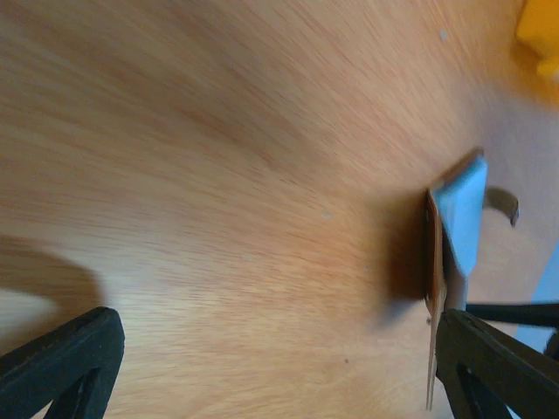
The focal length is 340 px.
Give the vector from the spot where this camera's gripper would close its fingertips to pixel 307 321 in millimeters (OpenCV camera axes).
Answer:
(15, 24, 77)

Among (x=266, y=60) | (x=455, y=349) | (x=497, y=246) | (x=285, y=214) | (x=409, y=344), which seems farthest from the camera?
(x=497, y=246)

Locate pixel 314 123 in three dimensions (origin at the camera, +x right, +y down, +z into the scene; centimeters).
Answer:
(1.5, -3.3, 13.4)

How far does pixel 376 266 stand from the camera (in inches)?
7.92

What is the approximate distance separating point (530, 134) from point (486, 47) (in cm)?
16.0

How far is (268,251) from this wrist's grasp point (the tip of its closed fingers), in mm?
46

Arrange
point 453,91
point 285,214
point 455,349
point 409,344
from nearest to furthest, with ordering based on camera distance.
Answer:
point 455,349
point 285,214
point 453,91
point 409,344

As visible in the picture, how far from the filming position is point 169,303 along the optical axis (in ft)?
0.379

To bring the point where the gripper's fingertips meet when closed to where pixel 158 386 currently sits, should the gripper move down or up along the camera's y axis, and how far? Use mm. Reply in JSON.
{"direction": "down", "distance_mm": 31}

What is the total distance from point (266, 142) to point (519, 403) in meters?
0.097

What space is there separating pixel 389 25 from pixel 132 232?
133 millimetres

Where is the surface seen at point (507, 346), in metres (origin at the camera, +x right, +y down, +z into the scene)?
(0.048, 0.029, 0.070)

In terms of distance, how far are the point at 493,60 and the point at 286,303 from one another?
205 mm

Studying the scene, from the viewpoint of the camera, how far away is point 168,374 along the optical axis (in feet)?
0.408

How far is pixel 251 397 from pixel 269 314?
4.4cm

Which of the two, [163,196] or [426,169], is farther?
[426,169]

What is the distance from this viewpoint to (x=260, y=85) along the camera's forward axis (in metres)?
0.113

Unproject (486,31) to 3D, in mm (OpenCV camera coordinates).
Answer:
(126, -105, 203)

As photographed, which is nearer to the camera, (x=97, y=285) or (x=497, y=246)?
(x=97, y=285)

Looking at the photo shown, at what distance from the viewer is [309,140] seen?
0.135 m

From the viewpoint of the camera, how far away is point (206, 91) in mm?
102

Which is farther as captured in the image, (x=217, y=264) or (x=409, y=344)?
(x=409, y=344)

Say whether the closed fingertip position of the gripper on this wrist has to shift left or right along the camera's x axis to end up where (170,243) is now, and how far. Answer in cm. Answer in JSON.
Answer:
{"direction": "left", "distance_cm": 3.4}

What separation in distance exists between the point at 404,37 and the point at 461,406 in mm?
146

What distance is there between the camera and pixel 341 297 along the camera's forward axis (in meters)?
0.186

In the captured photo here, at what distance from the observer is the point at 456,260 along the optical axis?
0.216 meters

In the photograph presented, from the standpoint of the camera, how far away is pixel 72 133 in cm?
8.3
